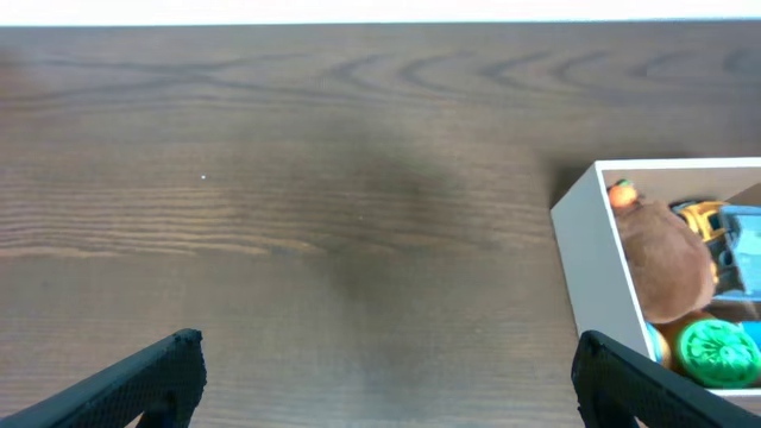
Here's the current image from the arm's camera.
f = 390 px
Distance from the claw tips to the brown plush animal located at column 664, row 249 is estimated at 13 inches.
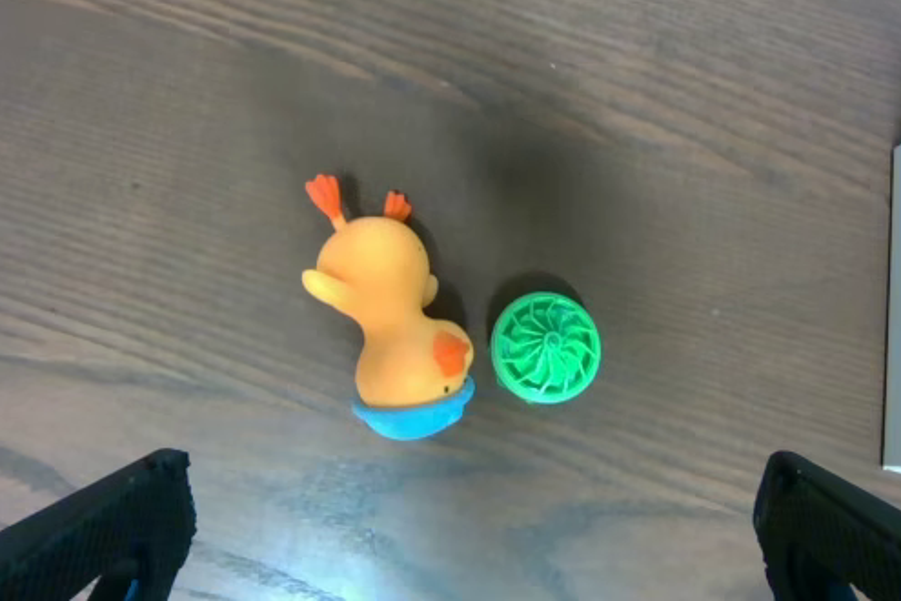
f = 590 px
Distance from the claw tips to the green ball located at column 545, row 337 is estimated at 7 inches.
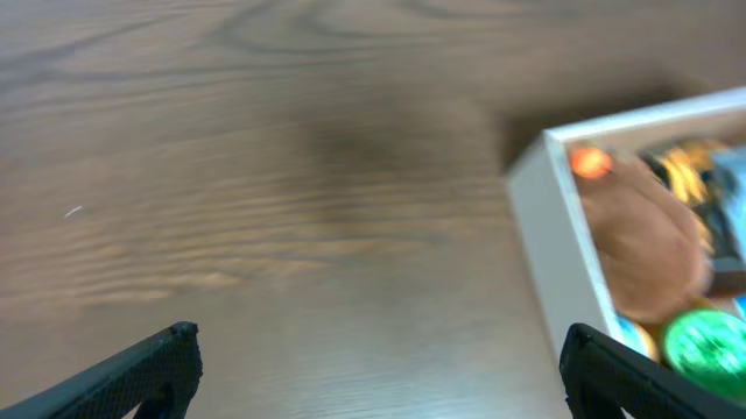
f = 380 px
Distance from the claw tips to the brown furry toy located at column 641, row 220 is estimated at 9 inches.
